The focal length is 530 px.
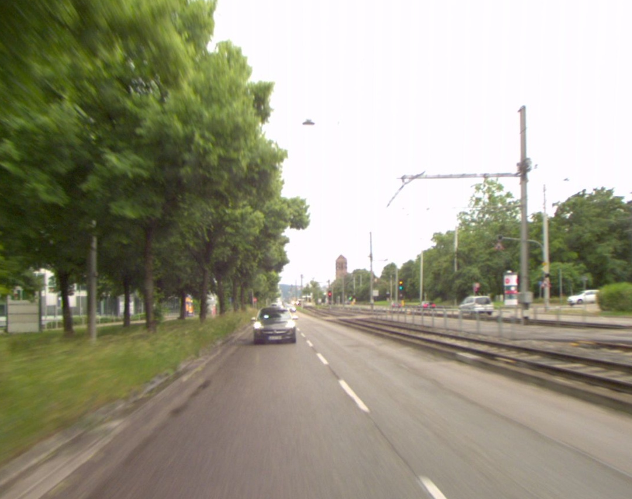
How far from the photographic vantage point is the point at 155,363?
1001 centimetres

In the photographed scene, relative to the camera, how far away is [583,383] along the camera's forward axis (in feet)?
30.7

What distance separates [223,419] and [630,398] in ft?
19.9

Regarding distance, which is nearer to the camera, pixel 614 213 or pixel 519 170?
pixel 519 170

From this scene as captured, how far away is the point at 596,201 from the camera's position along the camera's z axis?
7723 cm

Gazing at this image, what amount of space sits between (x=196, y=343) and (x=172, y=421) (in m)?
8.57

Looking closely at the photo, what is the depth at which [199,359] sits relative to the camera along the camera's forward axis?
47.1 ft

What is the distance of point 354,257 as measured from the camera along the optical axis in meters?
75.6

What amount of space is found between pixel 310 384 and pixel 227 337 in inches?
525

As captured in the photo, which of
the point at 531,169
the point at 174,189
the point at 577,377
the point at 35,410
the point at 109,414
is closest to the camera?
the point at 35,410

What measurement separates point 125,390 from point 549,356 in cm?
1034

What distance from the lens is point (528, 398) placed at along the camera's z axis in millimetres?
8611

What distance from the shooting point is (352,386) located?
32.9 ft

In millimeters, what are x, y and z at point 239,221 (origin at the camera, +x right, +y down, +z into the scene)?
(-3356, -1139, 22659)

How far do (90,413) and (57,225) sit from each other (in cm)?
1407

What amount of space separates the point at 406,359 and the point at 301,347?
535 centimetres

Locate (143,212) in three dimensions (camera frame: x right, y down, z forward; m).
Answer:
(-4.51, -0.91, 13.59)

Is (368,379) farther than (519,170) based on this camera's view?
No

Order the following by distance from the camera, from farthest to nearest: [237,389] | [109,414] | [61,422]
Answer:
[237,389] > [109,414] > [61,422]

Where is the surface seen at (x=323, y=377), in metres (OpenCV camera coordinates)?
(0.10, 2.81, 11.40)

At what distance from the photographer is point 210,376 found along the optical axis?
486 inches

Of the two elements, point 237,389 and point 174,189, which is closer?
point 237,389

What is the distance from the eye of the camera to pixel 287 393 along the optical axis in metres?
9.48
